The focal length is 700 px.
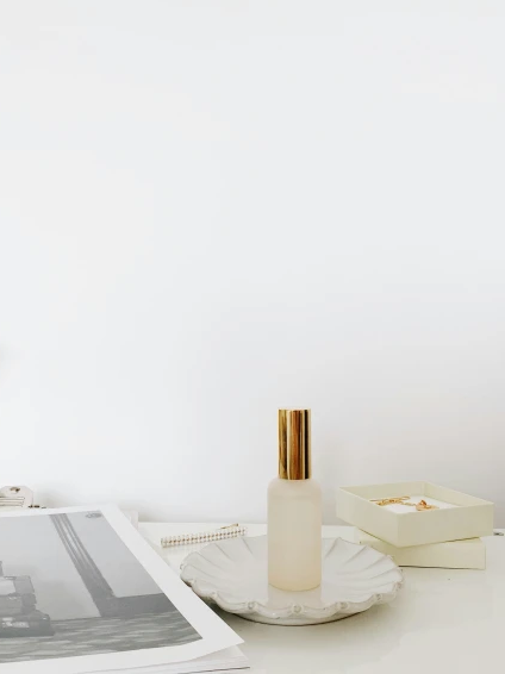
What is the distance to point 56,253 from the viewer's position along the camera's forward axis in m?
0.95

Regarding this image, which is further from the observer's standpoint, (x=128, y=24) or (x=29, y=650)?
(x=128, y=24)

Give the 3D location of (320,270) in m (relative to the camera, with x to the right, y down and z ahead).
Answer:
(0.09, -0.09, 0.94)

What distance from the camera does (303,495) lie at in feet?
1.91

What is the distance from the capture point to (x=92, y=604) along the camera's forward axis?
0.50 m

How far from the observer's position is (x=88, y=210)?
0.95 meters

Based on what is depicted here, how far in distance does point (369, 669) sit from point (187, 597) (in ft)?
0.46

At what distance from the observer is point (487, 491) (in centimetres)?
93

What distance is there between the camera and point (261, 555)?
2.25ft

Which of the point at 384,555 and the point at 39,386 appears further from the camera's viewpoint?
the point at 39,386

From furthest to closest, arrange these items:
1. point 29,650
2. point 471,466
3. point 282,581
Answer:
point 471,466 > point 282,581 > point 29,650

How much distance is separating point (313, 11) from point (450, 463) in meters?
0.62

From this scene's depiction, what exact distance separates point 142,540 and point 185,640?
0.23m

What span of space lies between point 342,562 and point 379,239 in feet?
1.48

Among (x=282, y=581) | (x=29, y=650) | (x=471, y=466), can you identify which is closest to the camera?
(x=29, y=650)

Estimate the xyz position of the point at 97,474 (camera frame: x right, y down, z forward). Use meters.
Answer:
(-0.21, 0.19, 0.95)

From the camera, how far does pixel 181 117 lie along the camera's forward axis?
0.95 meters

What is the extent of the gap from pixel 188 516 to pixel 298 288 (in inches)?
13.4

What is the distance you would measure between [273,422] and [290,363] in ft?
0.27

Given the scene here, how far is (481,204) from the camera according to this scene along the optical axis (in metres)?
0.93

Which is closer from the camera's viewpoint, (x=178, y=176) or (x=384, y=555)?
(x=384, y=555)

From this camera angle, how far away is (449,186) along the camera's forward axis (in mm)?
936

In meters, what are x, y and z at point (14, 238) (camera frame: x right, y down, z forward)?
(-0.32, -0.13, 0.95)
